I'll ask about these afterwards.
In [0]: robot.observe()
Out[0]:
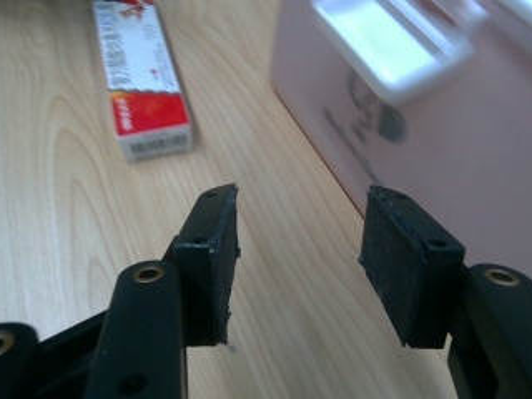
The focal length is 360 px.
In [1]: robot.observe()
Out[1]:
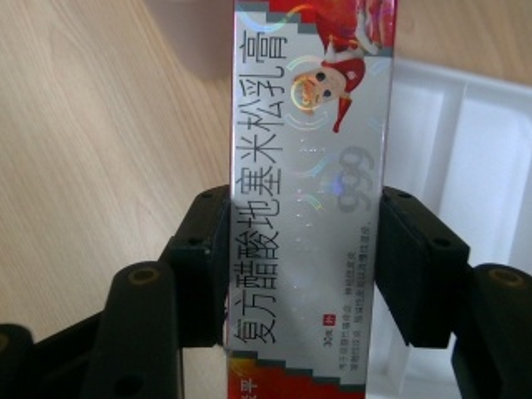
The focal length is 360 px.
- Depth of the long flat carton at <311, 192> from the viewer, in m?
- 0.093 m
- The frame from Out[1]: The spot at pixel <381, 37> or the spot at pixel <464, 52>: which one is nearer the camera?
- The spot at pixel <381, 37>
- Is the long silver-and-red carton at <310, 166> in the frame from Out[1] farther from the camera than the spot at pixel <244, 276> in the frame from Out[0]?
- No
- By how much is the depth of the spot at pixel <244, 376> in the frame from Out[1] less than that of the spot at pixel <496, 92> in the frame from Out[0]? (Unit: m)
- 0.023 m
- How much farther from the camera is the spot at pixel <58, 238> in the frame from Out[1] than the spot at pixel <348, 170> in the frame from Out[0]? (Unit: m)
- 0.039 m
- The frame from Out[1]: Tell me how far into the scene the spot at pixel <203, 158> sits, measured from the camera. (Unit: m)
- 0.248 m
